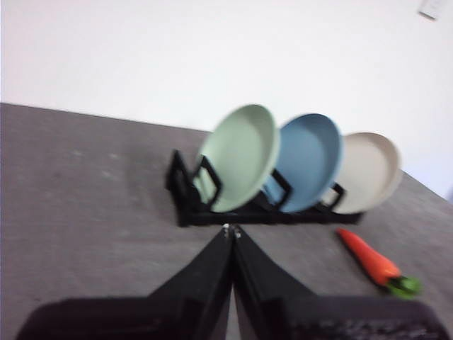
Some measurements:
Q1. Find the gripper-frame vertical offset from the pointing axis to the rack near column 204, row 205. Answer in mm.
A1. down by 174 mm

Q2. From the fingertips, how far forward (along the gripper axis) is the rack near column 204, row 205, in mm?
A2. roughly 376 mm

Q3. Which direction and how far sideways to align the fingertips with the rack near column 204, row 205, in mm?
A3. left by 46 mm

